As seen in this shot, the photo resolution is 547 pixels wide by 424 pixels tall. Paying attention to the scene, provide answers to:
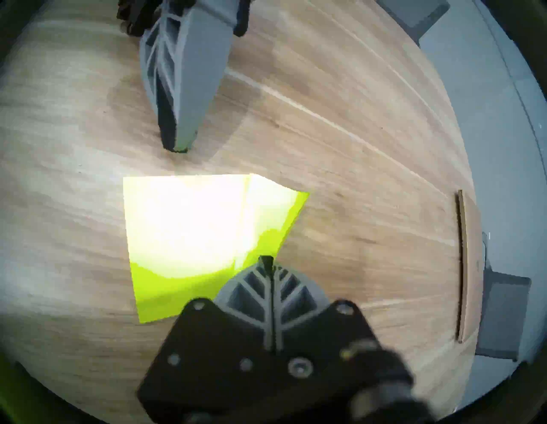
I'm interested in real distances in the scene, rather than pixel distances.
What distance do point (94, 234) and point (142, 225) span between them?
25mm

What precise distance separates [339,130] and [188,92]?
0.534 feet

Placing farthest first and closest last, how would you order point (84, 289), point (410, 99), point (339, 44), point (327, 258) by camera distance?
point (410, 99) → point (339, 44) → point (327, 258) → point (84, 289)

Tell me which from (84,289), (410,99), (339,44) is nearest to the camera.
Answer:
(84,289)

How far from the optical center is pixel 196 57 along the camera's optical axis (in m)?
0.08

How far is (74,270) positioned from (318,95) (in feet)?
0.77

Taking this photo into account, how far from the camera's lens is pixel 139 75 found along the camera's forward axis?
0.12 metres

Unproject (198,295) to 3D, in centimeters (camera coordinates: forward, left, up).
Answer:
(11.5, 4.1, -5.1)

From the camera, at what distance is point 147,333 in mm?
99

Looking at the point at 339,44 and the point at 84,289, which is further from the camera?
the point at 339,44

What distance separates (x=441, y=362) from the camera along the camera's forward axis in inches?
10.38

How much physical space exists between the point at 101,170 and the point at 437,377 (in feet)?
1.64

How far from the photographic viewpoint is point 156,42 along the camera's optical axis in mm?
82

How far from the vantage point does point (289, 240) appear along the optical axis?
0.15 m

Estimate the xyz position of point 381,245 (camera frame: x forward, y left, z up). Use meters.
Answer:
(0.208, -0.116, -0.039)

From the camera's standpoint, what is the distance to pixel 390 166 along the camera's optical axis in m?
0.24

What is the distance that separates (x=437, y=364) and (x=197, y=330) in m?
0.41

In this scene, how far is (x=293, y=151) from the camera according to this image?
169 millimetres

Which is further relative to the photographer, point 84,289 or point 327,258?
point 327,258

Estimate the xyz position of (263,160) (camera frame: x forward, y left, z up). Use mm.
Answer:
(153, 5, 35)

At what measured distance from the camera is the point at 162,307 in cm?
10.4

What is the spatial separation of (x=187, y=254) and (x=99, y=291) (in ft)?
0.16
